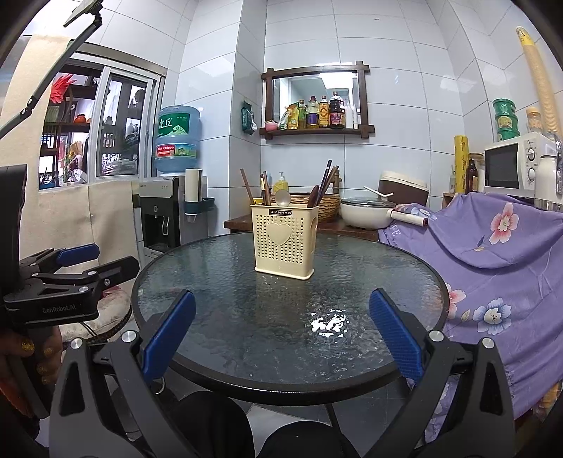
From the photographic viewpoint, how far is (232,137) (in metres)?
1.162

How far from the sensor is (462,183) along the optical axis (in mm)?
909

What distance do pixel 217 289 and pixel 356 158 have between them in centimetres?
122.2

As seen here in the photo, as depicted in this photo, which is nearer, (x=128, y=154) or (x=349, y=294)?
(x=349, y=294)

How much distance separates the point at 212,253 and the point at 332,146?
1082 millimetres

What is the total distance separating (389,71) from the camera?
3.516ft

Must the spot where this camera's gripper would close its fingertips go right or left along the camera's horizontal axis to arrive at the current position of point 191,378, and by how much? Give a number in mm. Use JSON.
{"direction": "left", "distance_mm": 111}

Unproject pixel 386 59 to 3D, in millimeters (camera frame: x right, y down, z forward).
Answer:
(741, -1188, 1053)

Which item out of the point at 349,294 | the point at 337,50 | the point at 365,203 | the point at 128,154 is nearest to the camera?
the point at 349,294

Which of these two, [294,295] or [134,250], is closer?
[294,295]

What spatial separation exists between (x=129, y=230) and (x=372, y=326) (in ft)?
4.237

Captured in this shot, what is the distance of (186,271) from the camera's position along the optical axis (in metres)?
0.492

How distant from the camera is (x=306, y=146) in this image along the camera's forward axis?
139.8 cm

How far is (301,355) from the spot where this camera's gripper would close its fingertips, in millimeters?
171

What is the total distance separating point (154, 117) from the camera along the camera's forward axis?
111.2 centimetres

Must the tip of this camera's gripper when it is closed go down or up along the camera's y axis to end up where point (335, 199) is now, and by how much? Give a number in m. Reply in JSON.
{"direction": "up", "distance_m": 0.178}

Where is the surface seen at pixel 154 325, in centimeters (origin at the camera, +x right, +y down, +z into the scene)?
(-5.7, 4.4, 7.8)

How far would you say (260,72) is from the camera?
4.377 ft

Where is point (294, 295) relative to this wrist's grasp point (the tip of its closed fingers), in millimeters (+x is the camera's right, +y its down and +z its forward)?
(23, 93, 274)

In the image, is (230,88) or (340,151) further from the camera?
(340,151)

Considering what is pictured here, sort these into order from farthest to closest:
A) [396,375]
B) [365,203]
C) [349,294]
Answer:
[365,203] > [349,294] > [396,375]

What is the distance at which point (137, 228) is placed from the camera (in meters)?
1.101

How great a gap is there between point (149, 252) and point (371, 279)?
119.4cm

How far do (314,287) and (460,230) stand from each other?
0.769 m

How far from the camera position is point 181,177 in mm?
1012

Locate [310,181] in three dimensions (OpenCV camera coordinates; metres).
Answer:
(0.197, -0.309, 1.434)

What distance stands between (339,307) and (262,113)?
1.489 m
